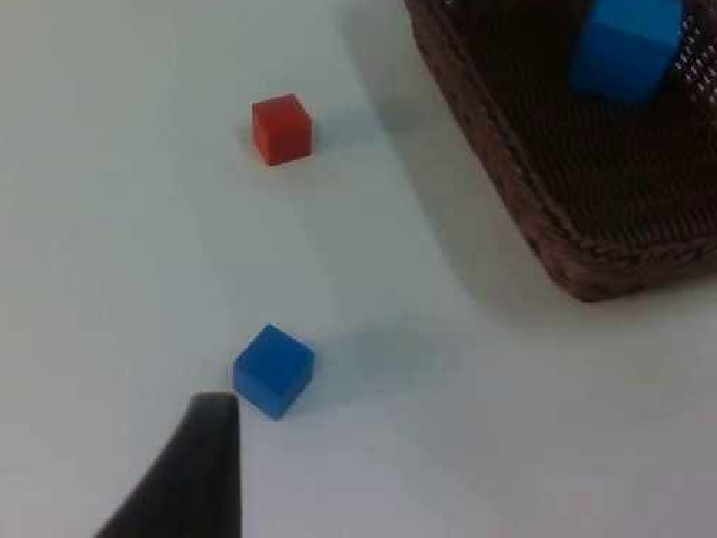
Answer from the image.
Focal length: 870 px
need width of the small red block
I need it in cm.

3.7 centimetres

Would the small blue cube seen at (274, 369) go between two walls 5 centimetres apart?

yes

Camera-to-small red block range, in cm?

52.7 centimetres

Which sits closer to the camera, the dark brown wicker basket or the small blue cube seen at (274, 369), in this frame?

the small blue cube

